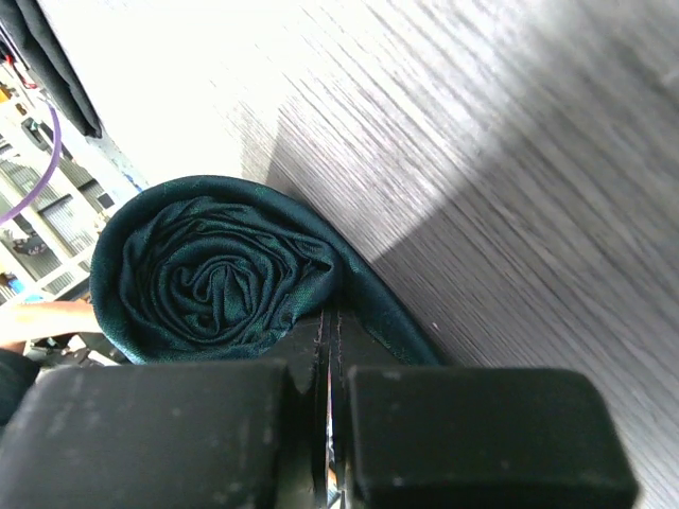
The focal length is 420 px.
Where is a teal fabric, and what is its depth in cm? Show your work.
Pixel: (210, 264)
Endpoints: (91, 269), (371, 270)
Size in pixels = sqrt((371 - 91)**2 + (270 - 269)**2) = 280 px
Real size ~ 8.3 cm
Depth = focal length * real size / size in pixels = 420 * 8.3 / 280 = 12.5 cm
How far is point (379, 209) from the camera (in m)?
0.09
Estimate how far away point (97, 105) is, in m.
0.28
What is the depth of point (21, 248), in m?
2.89
